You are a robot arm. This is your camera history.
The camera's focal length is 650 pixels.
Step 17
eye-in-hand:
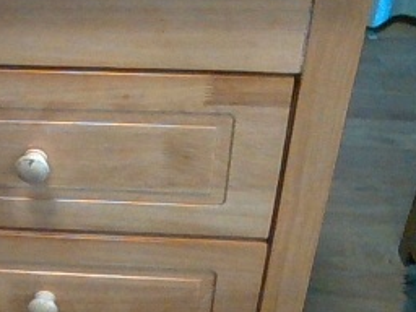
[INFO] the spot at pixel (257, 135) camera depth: 48.6 centimeters
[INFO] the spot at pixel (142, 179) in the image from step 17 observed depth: 50.2 centimeters
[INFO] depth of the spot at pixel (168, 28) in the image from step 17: 43.3 centimeters
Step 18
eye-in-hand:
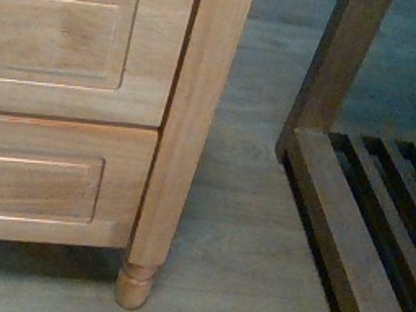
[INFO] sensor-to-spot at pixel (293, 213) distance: 88.4 centimeters
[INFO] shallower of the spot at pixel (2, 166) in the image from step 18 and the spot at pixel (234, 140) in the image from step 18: The spot at pixel (2, 166) in the image from step 18
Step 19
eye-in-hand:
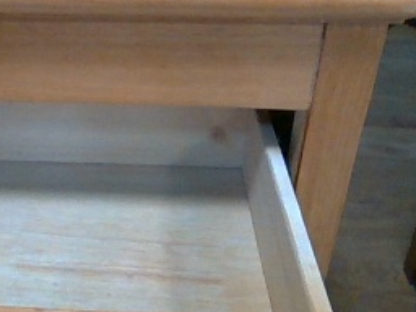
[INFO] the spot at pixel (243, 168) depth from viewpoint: 55.3 centimeters
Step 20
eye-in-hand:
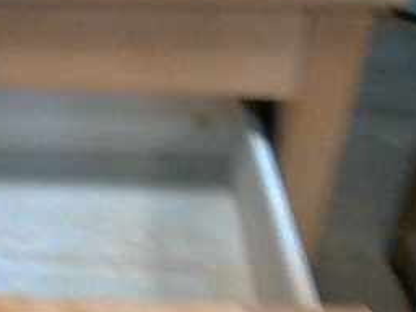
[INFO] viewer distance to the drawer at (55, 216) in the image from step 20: 47.1 centimeters
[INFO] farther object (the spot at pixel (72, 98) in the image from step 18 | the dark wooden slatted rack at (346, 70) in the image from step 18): The dark wooden slatted rack at (346, 70) in the image from step 18
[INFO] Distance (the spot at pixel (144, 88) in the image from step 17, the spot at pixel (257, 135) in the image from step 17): 9.1 centimeters
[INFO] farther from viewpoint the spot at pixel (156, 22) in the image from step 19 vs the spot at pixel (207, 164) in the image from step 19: The spot at pixel (207, 164) in the image from step 19
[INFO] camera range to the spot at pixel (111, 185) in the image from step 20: 50.7 centimeters
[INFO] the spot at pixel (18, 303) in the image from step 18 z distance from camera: 65.4 centimeters
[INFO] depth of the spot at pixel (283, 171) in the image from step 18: 94.8 centimeters
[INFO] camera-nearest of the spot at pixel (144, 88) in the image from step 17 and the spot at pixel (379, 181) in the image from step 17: The spot at pixel (144, 88) in the image from step 17
